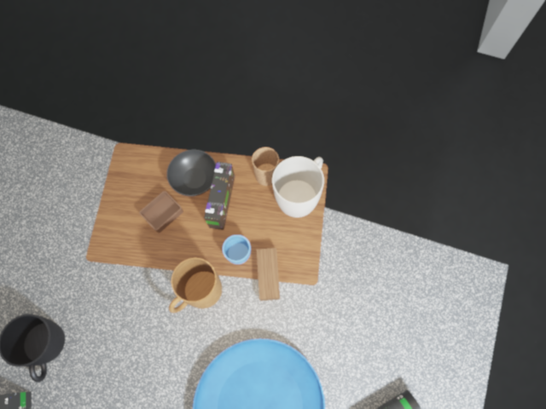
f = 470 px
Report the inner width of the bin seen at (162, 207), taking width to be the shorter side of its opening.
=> 5.2 centimeters.
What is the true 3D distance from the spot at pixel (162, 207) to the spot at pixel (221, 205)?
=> 15.1 centimeters.
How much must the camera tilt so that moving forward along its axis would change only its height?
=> 20 degrees.
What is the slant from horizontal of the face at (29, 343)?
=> 1 degree.
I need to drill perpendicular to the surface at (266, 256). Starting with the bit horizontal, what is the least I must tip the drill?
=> 90 degrees.
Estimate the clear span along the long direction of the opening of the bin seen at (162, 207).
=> 6.6 centimeters.
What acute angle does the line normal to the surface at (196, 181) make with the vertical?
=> 0 degrees.
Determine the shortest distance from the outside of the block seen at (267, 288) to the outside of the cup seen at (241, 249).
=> 1.2 centimeters.
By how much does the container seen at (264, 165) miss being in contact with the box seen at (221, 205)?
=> 4.2 centimeters.
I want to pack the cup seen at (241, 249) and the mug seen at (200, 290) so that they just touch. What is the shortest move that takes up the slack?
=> 3.4 centimeters.
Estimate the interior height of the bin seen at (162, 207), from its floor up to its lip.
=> 1.9 centimeters.
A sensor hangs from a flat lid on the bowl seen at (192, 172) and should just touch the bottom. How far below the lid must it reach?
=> 3.1 centimeters.
